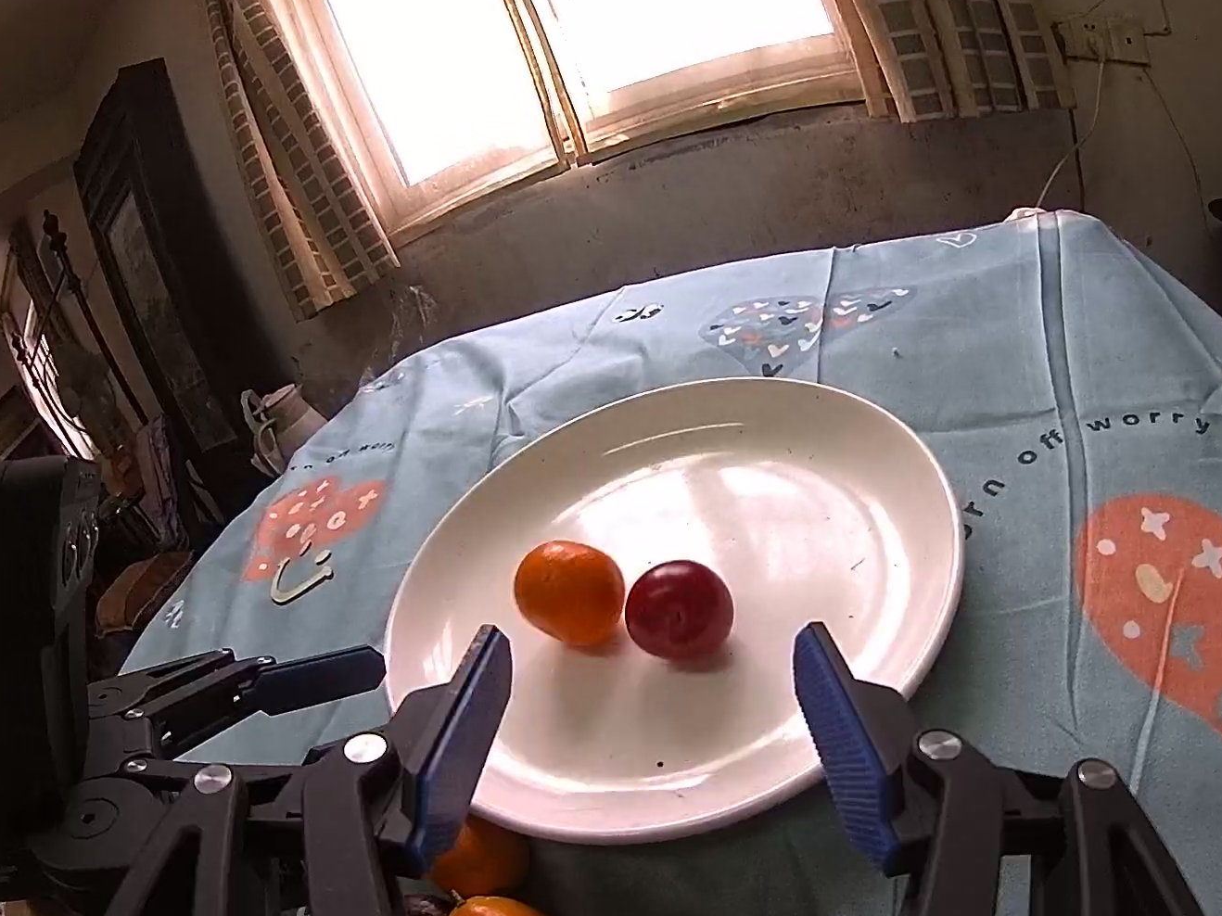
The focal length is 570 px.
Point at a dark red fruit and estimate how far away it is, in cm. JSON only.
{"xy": [676, 611], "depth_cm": 19.8}
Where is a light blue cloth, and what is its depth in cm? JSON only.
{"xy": [1109, 435], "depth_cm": 20.7}
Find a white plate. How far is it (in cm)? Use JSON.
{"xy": [826, 515], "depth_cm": 25.0}
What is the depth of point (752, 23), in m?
0.73
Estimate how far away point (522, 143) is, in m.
0.95
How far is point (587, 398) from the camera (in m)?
0.41
